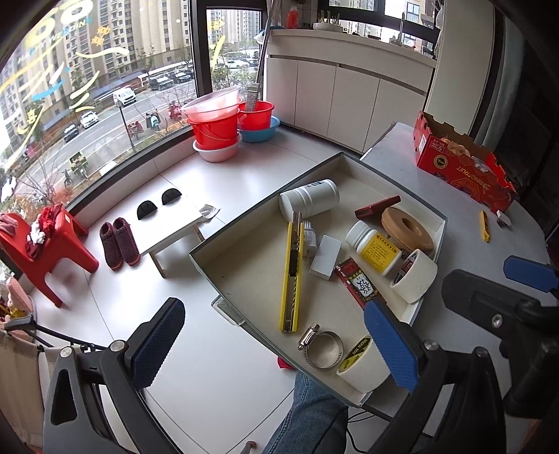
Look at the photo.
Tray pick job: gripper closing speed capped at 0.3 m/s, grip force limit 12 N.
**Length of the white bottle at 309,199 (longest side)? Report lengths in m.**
0.075 m.

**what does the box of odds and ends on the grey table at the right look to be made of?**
It looks like printed cardboard.

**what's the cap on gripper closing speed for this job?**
The gripper closing speed is capped at 0.3 m/s.

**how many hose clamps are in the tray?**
There is one hose clamp in the tray.

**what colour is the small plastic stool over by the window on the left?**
Red.

